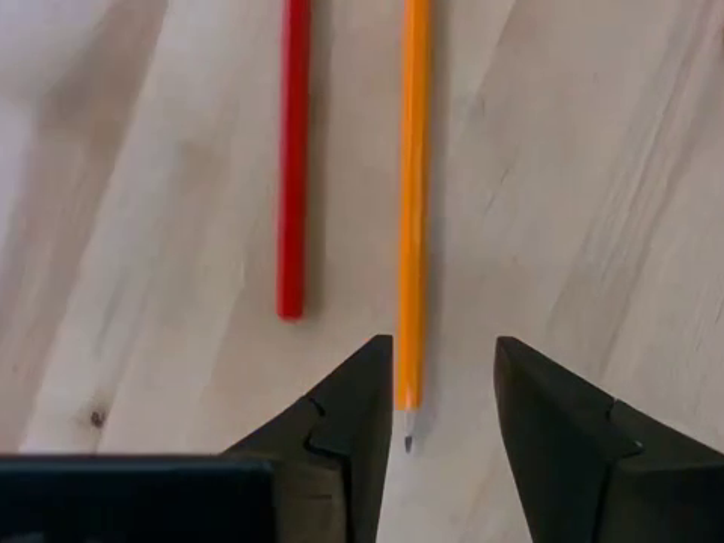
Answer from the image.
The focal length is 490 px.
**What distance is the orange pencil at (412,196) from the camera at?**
0.139 m.

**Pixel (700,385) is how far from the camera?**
0.149 m.

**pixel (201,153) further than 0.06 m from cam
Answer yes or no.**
Yes.

